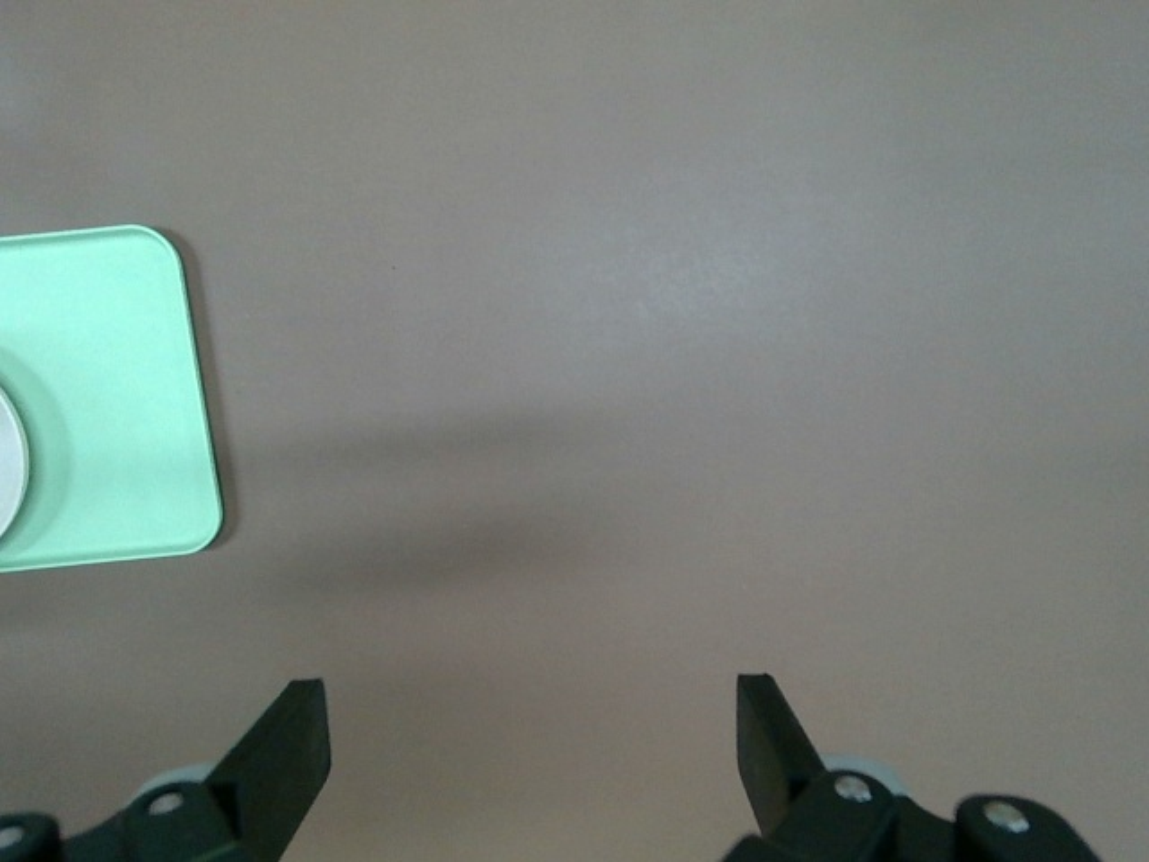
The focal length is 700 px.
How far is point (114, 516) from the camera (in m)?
0.571
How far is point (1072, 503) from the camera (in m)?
0.571
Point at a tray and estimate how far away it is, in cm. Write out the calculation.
Position in the image: (97, 340)
Opposite edges: (82, 230), (113, 559)
Apparent span = √((113 − 82)² + (559 − 230)²) = 330 px
Real span ≈ 26.8 cm
Distance = focal length × real span / apparent span = 700 × 26.8 / 330 = 56.8 cm
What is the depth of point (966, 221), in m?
0.543
